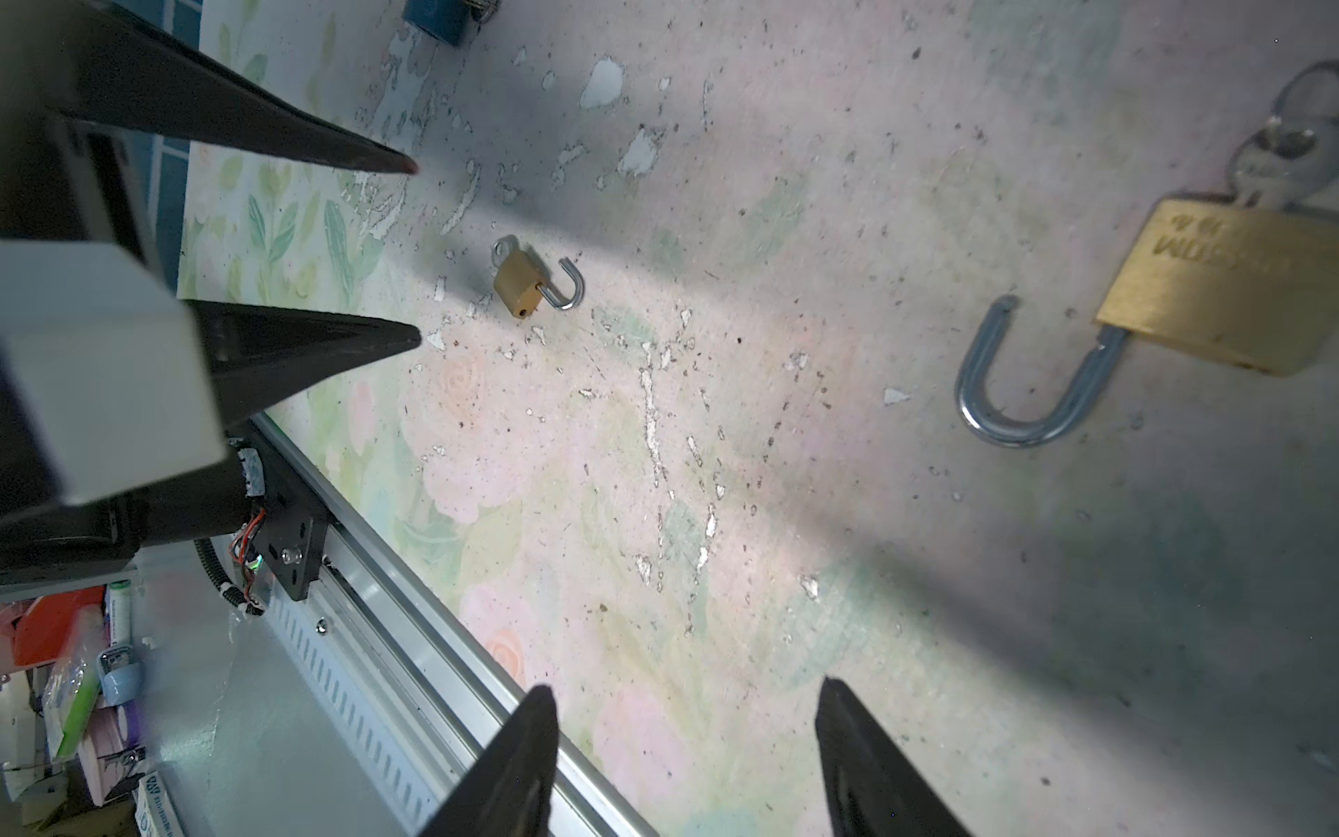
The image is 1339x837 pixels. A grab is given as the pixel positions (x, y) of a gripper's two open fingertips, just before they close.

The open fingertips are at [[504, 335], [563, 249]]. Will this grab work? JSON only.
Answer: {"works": true}

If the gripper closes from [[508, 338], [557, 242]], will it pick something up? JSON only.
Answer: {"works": true}

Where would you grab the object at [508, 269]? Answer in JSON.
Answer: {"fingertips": [[510, 333], [557, 250]]}

